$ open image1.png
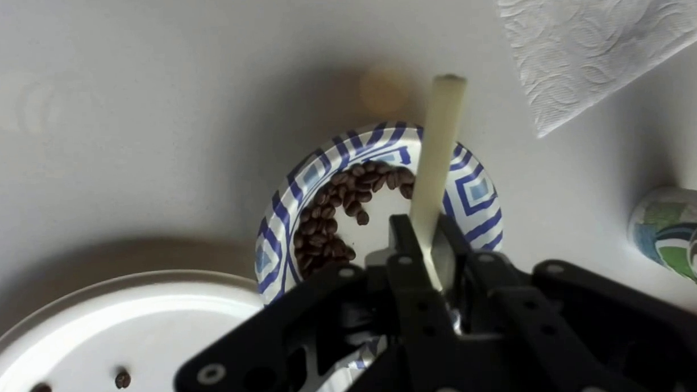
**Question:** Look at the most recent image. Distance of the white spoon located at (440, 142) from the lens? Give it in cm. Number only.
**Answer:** 15

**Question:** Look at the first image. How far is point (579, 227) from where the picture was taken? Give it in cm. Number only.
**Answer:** 33

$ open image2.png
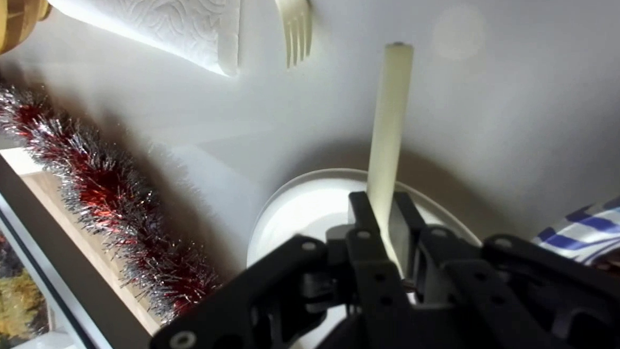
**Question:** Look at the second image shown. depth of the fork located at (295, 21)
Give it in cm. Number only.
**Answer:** 25

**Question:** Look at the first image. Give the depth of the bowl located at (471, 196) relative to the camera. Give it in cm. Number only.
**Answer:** 23

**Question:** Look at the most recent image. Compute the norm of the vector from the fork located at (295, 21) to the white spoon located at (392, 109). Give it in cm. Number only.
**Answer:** 13

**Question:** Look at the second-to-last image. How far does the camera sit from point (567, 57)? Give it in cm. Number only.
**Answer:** 28

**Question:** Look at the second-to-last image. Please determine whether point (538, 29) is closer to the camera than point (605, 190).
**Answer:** Yes

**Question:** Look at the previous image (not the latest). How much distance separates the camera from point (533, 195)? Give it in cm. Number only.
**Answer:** 30

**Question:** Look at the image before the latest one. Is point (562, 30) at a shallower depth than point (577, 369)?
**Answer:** No

